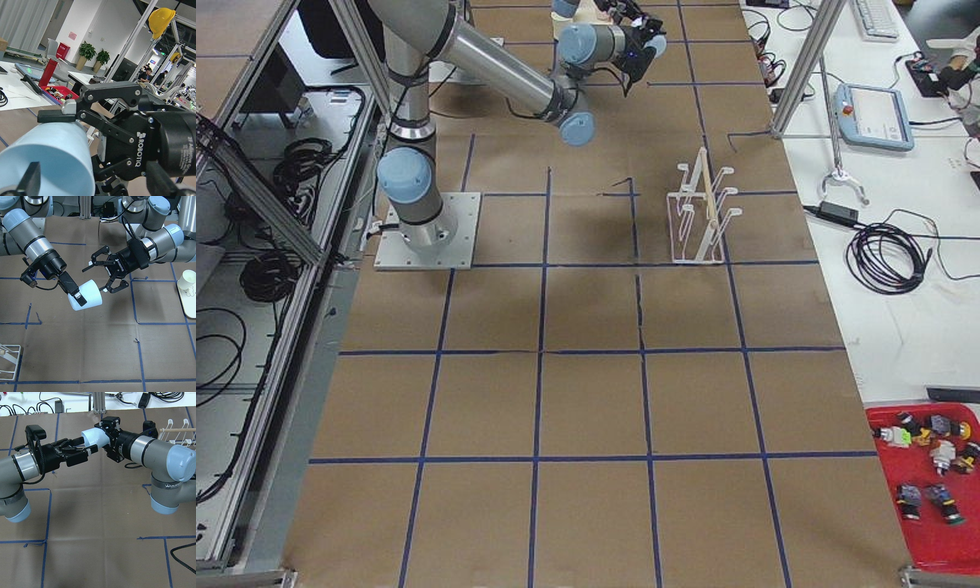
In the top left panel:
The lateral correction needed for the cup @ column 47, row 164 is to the left.
